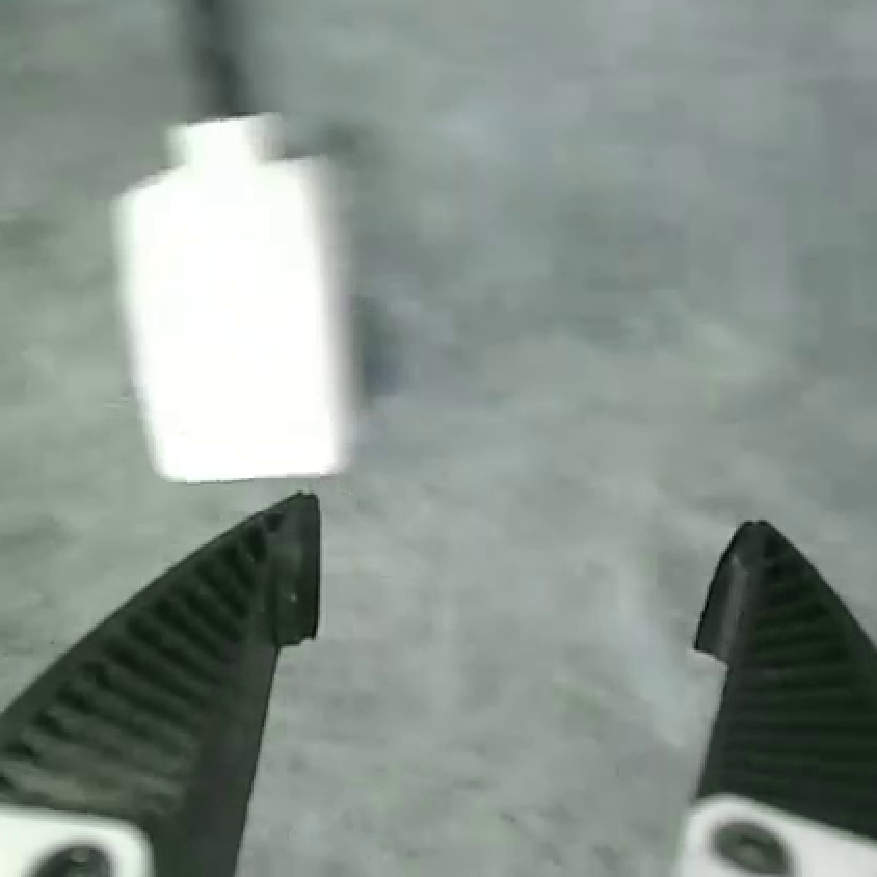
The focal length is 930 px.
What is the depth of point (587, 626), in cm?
18.5
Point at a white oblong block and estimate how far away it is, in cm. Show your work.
Location: (237, 308)
Opposite edges: (222, 120), (245, 479)
Apparent span = √((245 − 222)² + (479 − 120)²) = 360 px
Actual span ≈ 5.6 cm
Distance from the camera = focal length × actual span / apparent span = 930 × 5.6 / 360 = 14.5 cm
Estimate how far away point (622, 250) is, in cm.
15.6
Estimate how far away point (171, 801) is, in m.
0.081
